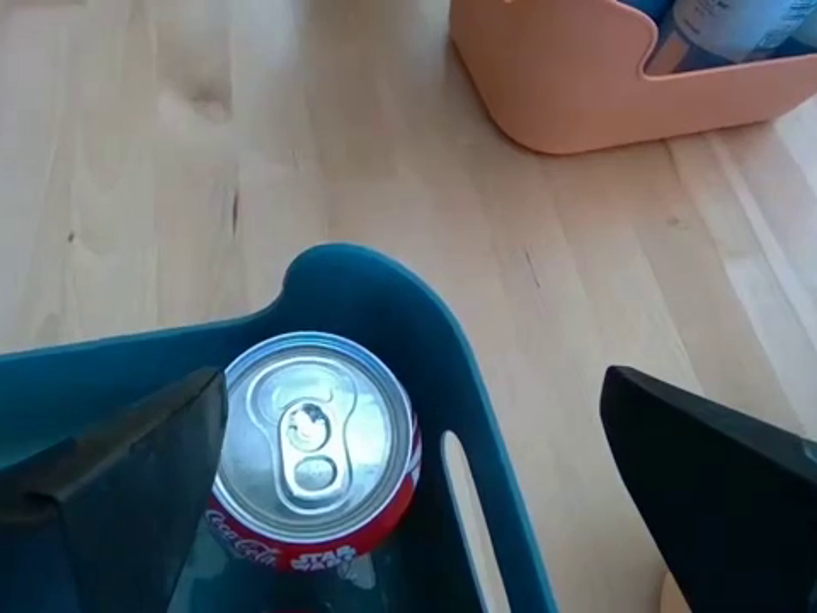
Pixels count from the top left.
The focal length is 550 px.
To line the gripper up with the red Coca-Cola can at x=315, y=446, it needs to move 24 millimeters left.
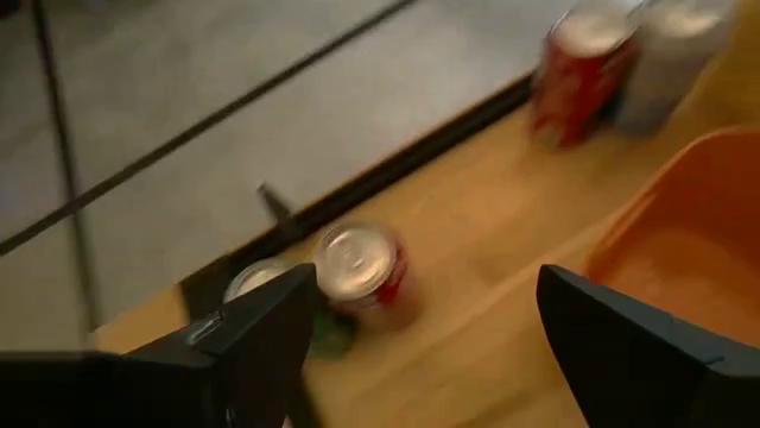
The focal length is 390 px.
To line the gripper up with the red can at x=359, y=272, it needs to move 27 millimeters left.
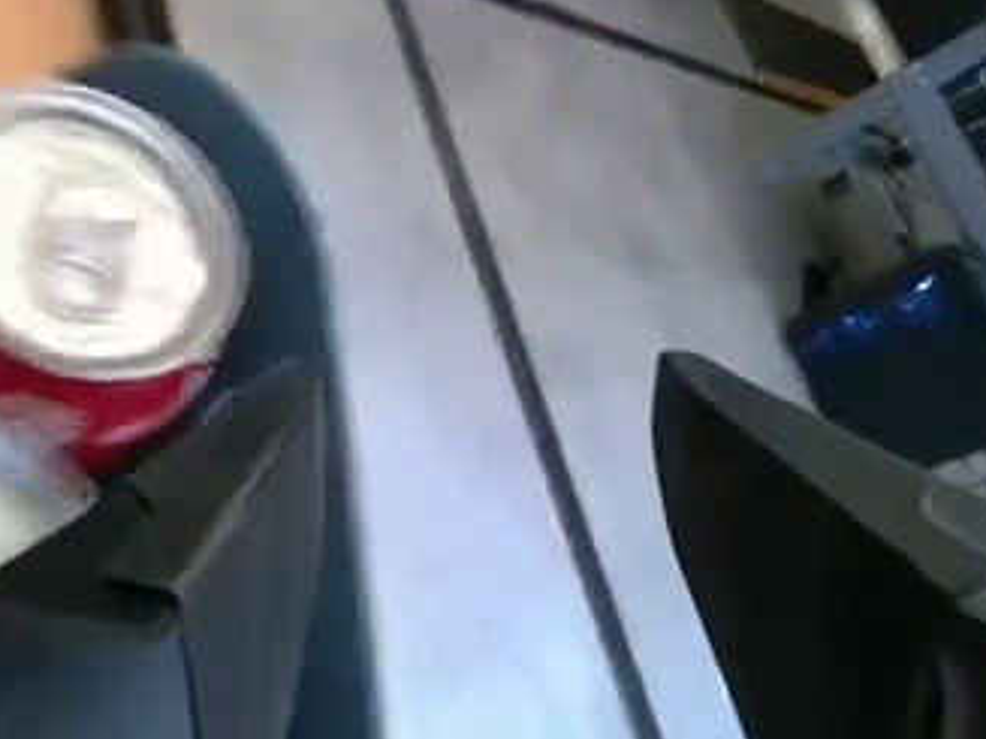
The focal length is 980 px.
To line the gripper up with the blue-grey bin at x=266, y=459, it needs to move 21 millimeters left.
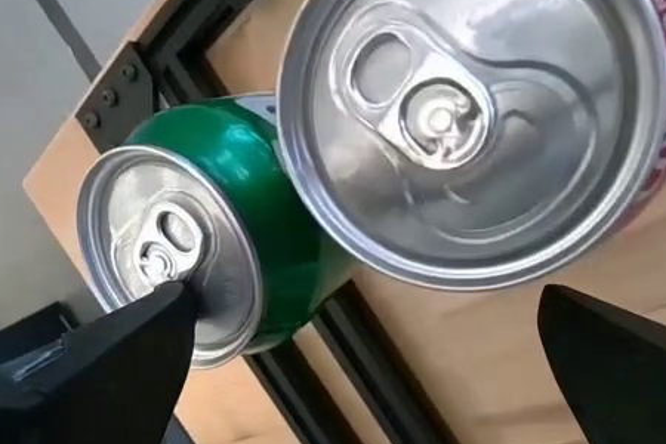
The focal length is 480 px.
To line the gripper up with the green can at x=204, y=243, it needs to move 34 millimeters left.
